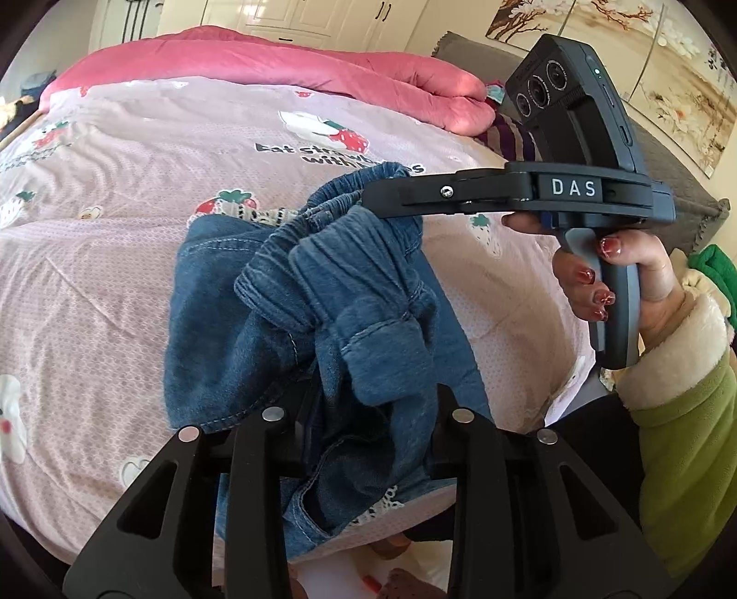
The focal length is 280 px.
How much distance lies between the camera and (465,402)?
0.515 feet

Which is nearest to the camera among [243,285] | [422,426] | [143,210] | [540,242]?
[422,426]

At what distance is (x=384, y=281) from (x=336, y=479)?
0.076 m

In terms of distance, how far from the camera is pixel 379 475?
0.088m

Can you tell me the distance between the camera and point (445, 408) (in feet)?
0.268

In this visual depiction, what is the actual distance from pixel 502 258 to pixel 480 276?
0.070m

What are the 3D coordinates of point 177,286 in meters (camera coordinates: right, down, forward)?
(-0.099, -0.004, 0.123)

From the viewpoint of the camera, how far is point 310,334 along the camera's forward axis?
104 millimetres

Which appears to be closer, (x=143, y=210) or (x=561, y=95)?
(x=561, y=95)

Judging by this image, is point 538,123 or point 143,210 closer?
point 538,123

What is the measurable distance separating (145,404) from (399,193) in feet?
0.548

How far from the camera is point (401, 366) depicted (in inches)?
3.31

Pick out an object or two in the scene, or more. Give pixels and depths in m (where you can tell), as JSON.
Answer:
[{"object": "folded pink quilt", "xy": [286, 60], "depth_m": 0.497}, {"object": "pink strawberry-print bedspread", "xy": [115, 194]}, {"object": "grey headboard", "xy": [682, 184]}]

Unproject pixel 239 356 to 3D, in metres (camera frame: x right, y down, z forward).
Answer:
(-0.053, 0.026, 0.107)

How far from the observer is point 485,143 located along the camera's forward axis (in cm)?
92.8

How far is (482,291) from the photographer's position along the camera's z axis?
25.7 cm

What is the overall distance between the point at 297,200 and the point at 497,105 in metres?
1.595

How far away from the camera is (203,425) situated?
0.090m
